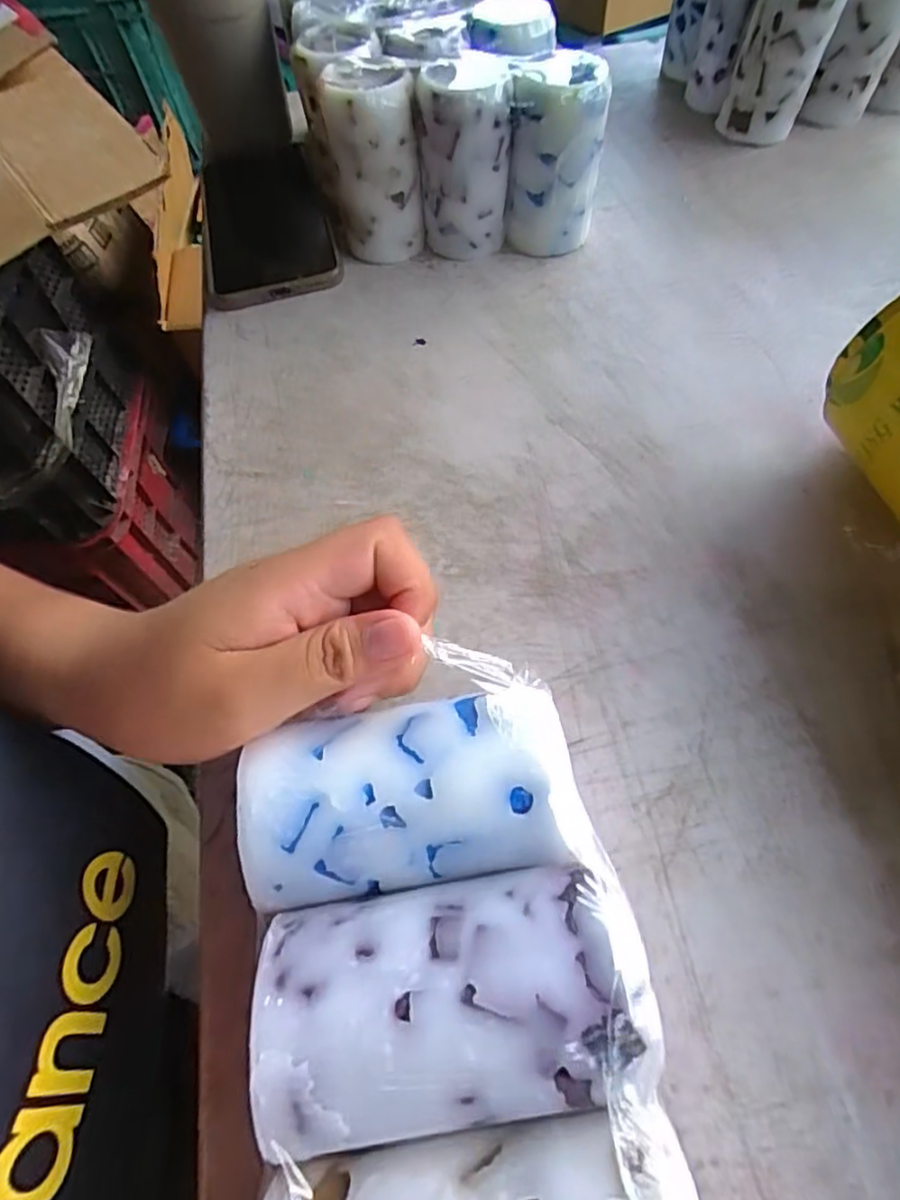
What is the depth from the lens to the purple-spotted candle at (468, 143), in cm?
34.9
